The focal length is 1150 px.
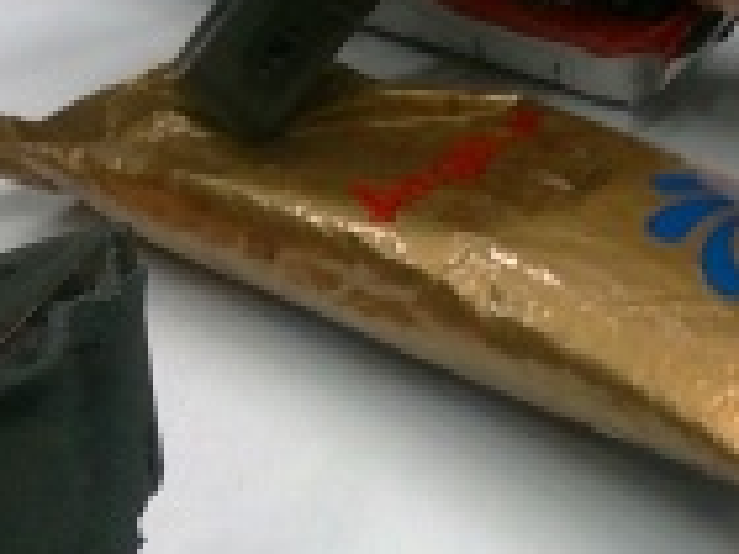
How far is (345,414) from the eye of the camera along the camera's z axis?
21.2 cm

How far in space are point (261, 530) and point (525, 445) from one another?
4.9 centimetres

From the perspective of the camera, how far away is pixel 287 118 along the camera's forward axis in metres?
0.230

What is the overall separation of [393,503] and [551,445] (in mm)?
32

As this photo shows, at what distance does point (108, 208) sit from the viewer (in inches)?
8.97

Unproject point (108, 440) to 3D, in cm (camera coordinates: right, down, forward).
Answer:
(-1.8, 1.2, 8.9)

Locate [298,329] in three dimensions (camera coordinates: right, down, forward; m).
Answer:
(-0.013, 0.010, 0.228)

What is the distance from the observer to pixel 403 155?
22.5 centimetres

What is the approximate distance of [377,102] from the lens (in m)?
0.240

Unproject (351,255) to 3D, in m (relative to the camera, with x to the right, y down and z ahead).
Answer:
(-0.002, -0.004, 0.207)

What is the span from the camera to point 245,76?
0.735 ft

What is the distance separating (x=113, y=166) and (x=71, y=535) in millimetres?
149

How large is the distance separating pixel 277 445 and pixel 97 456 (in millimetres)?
119

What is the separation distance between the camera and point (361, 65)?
30.5cm

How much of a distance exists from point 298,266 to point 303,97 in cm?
3.7

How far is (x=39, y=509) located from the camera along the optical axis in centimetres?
8.0

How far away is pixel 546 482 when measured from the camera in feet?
0.660
